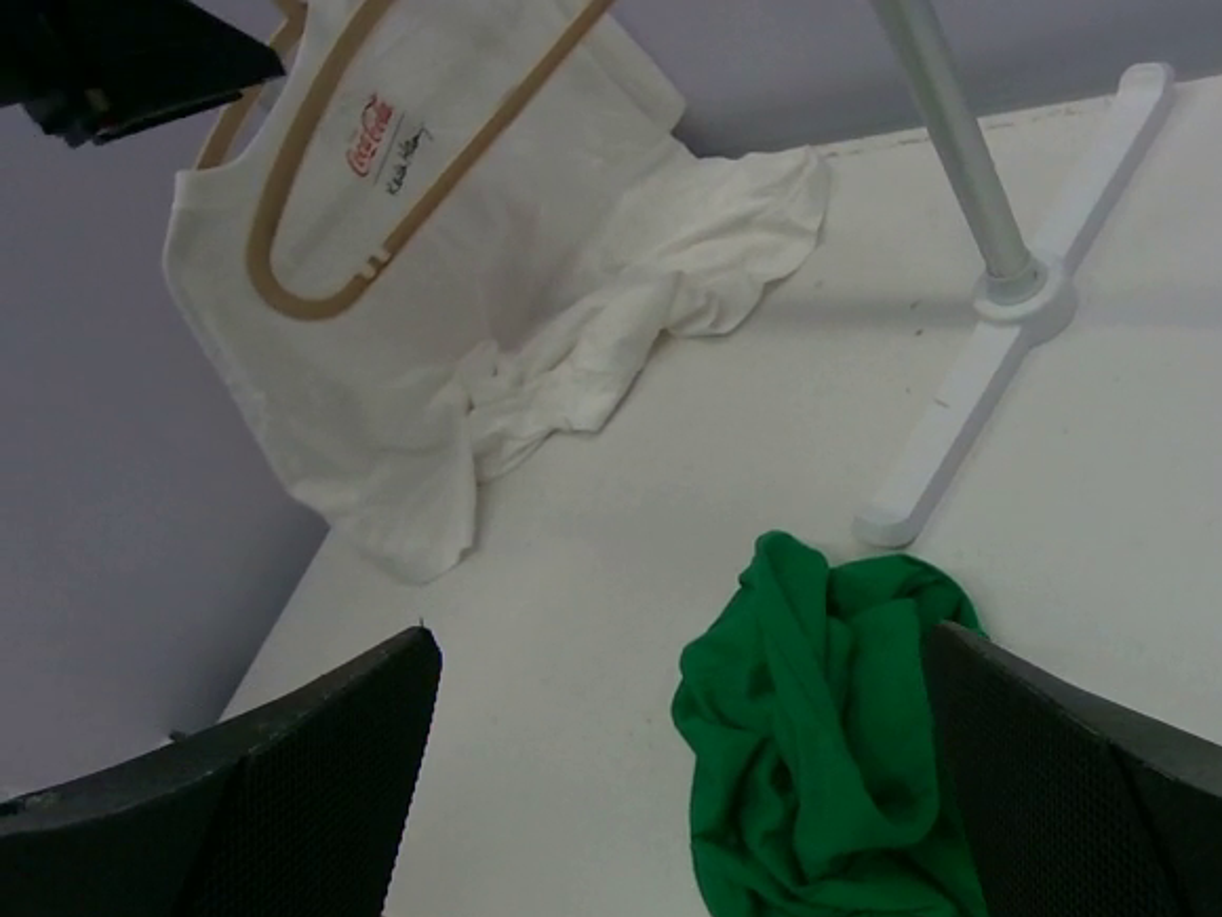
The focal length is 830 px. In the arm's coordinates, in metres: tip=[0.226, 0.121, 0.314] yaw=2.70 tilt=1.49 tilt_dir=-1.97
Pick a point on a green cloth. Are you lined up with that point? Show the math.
Green cloth: pixel (831, 854)
Going straight down, the gripper lands at: (1055, 890)
Error right in the image ≈ -0.075 m
Error up in the image ≈ 0.011 m
Image right, in the arm's axes = (cos(yaw), sin(yaw)) = (cos(2.70), sin(2.70)) = (-0.904, 0.427)
Image up, in the arm's axes = (-sin(yaw), cos(yaw)) = (-0.427, -0.904)
Move = error right · image right + error up · image up = -0.075 · (-0.904, 0.427) + 0.011 · (-0.427, -0.904) = (0.063, -0.042) m
New position = tip + move = (0.226, 0.121) + (0.063, -0.042) = (0.289, 0.079) m
Length of the move = √(0.063² + (-0.042)²) = 0.076 m
Lined up (within 0.02 m)? 0.076 ≥ 0.02, so no
